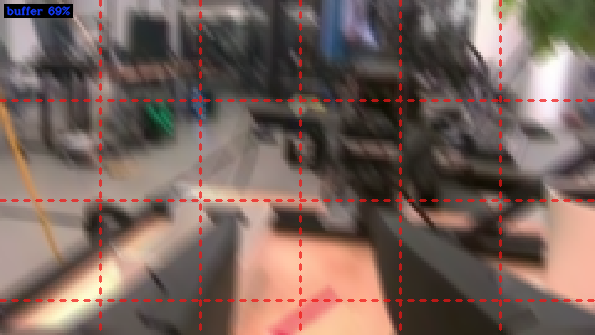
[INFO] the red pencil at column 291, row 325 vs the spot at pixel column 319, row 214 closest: red pencil at column 291, row 325
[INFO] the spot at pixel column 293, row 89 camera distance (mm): 1203
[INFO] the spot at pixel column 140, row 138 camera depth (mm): 4911
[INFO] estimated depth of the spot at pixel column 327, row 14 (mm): 1084
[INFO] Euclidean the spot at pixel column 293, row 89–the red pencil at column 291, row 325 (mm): 808
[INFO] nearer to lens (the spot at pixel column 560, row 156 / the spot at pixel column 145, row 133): spot at pixel column 560, row 156
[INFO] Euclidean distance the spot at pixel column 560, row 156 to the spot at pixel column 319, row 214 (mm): 690
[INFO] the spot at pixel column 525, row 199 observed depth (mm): 676
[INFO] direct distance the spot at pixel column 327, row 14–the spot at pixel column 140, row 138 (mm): 4230
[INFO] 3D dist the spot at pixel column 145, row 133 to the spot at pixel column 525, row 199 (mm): 4736
